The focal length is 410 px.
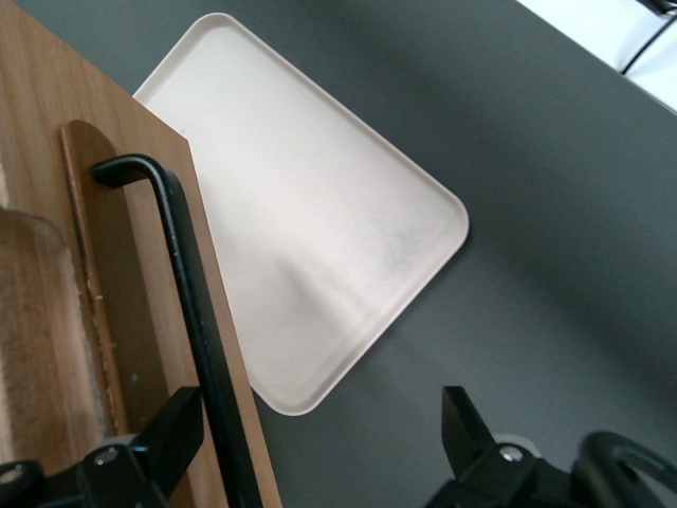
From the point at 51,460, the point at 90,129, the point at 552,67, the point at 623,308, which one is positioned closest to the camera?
the point at 51,460

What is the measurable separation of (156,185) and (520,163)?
1.112 ft

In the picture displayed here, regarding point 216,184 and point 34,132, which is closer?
point 34,132

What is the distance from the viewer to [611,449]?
3.69 inches

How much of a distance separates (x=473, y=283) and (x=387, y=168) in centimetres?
14.0

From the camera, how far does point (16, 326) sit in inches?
4.88

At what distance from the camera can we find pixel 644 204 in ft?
1.212

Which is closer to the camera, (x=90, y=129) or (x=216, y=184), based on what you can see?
(x=90, y=129)

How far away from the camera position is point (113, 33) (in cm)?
48.1

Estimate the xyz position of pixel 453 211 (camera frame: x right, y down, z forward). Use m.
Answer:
(0.107, -0.042, 0.396)

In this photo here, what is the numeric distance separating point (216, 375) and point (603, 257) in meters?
0.363

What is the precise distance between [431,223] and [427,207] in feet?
0.053

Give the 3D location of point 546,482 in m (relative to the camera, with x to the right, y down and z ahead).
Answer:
(0.047, 0.052, 0.093)

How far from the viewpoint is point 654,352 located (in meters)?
0.356

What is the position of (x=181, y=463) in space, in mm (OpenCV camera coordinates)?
(-49, 63, 123)

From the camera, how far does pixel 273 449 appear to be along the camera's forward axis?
15.84 inches

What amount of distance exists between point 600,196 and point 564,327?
0.416 ft

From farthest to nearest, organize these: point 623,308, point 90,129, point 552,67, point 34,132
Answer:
point 552,67
point 623,308
point 90,129
point 34,132

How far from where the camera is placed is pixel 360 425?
0.391m

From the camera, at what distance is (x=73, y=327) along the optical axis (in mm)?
140

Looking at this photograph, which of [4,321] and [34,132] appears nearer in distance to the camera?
[4,321]

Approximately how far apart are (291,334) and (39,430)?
0.293 m

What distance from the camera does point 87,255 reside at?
150 mm
